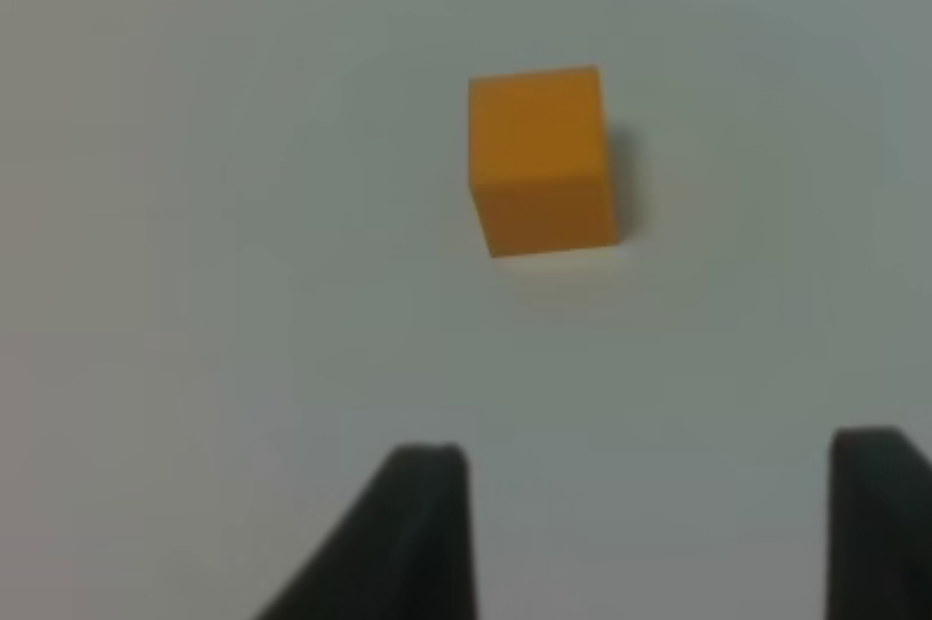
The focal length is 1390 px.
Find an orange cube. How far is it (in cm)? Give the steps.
Location: (540, 162)
Endpoints: (532, 71), (549, 252)
Size in the image = sqrt((549 - 532)**2 + (252 - 71)**2) = 182 px
True size ~ 5.4 cm
Depth = focal length * true size / size in the image = 1390 * 5.4 / 182 = 41.2 cm
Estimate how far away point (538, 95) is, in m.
0.404
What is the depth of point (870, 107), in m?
0.441
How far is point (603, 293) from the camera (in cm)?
40.8
